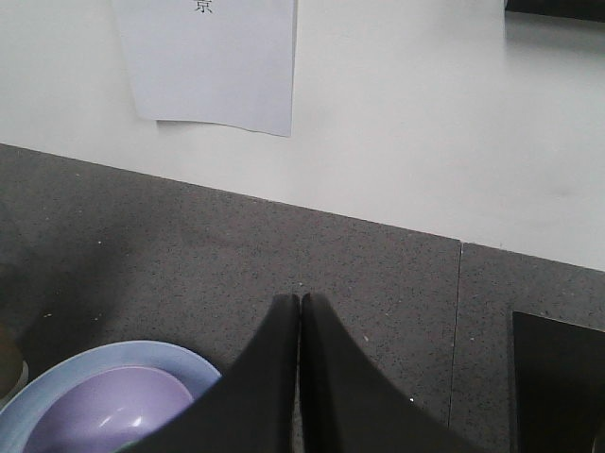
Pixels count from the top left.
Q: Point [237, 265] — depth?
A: Around 584 mm.
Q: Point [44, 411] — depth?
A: Around 378 mm.
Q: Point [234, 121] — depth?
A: Around 616 mm.
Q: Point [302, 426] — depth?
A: Around 106 mm.
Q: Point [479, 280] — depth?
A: Around 569 mm.
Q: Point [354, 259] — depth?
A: Around 595 mm.
